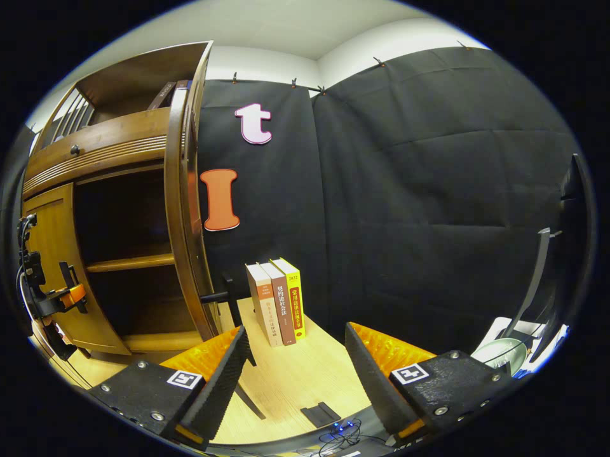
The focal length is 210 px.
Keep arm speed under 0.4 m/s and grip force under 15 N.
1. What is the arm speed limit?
0.4 m/s
2. Figure out whether the black cloth wall at column 431, row 190 or the books at column 277, row 303 is nearer the camera.
the books
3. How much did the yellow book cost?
Can't tell from the photo.
4. Can you tell if the spot at pixel column 340, row 165 is closer to the camera than the spot at pixel column 293, row 302?
no
5. whether the spot at pixel column 412, row 323 is farther from the viewer than the spot at pixel column 344, row 156
no
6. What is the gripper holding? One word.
Nothing
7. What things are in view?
A brown wooden cabinet, three upright books, two letter shapes, black cloth, cables and gripper jaws are in view.
8. Range to the spot at pixel column 382, row 145? Roughly is fine. Write numbers in words.
eighty-three centimetres
